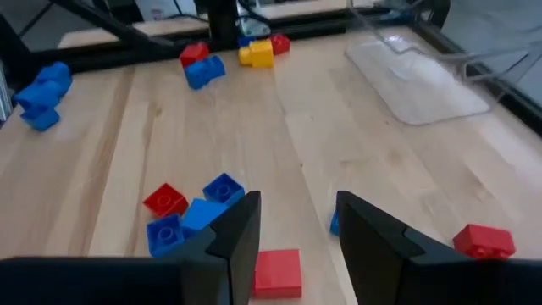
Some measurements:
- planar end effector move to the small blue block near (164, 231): left: 11.4 cm, down: 10.7 cm
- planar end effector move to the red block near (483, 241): right: 16.5 cm, down: 9.3 cm
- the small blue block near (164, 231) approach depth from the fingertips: 12.3 cm
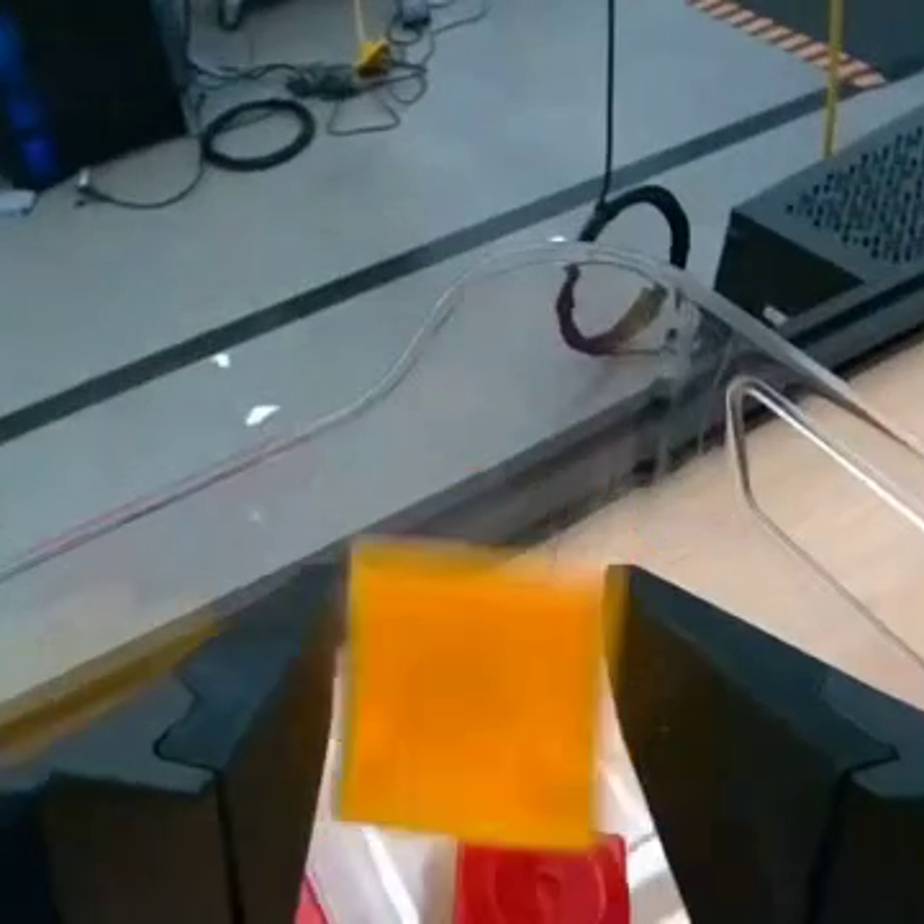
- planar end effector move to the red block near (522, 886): right: 1.2 cm, down: 5.7 cm
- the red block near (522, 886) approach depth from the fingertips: 0.9 cm
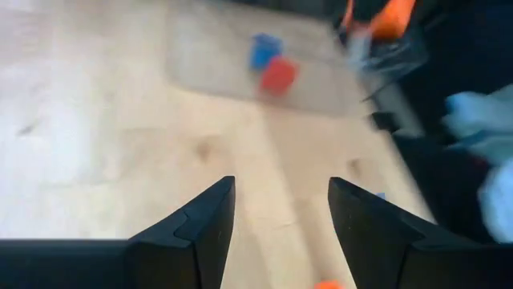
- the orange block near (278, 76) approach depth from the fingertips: 20.6 cm
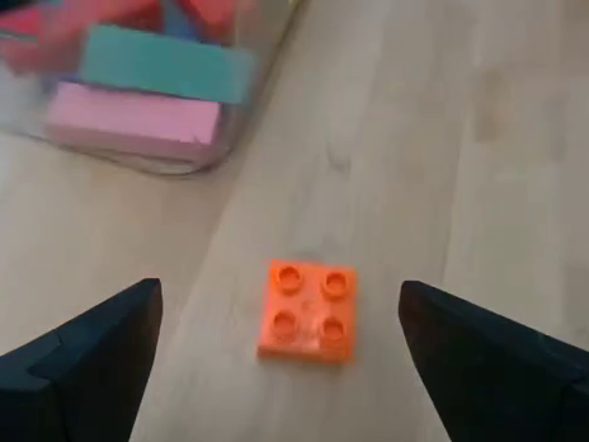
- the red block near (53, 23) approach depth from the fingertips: 10.8 cm
